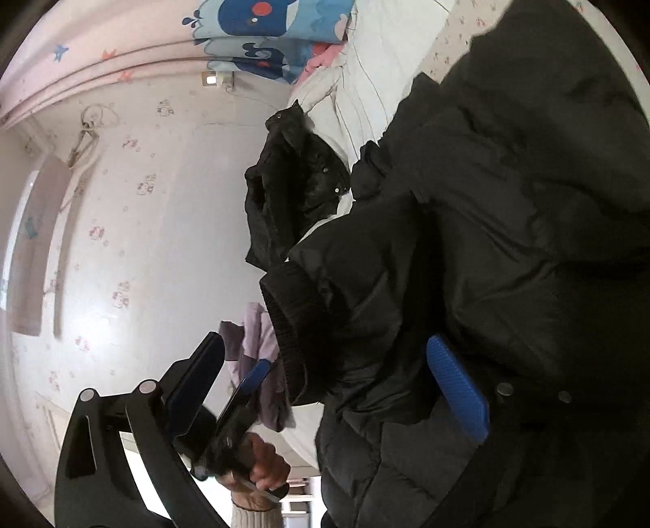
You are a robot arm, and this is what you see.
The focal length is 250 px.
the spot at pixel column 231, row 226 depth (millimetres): 1029
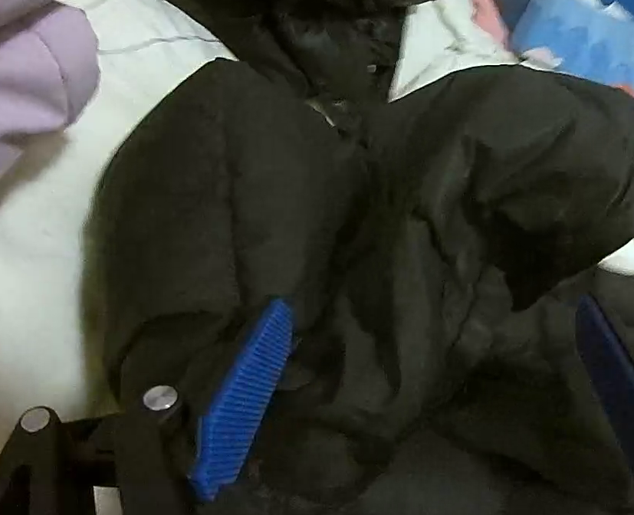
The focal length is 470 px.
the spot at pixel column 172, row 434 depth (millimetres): 75
